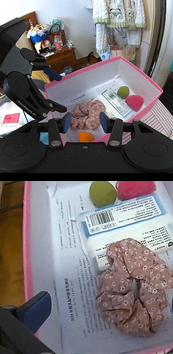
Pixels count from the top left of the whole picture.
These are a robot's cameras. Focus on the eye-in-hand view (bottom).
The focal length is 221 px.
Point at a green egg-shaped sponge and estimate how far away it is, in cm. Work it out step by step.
Position in the image: (102, 193)
Endpoints: (89, 195), (116, 189)
Span in pixels = √((116 − 89)² + (195 − 189)²) = 28 px
Actual span ≈ 4.2 cm
Distance from the camera = focal length × actual span / span in pixels = 221 × 4.2 / 28 = 33.1 cm
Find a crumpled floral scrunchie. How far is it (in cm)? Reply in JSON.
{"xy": [133, 288], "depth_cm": 26.0}
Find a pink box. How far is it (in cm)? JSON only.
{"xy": [28, 215], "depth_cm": 22.8}
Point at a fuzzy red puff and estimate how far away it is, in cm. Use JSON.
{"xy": [136, 184], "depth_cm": 32.9}
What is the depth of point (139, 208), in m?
0.32
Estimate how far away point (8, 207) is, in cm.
118.8
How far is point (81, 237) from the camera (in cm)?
30.9
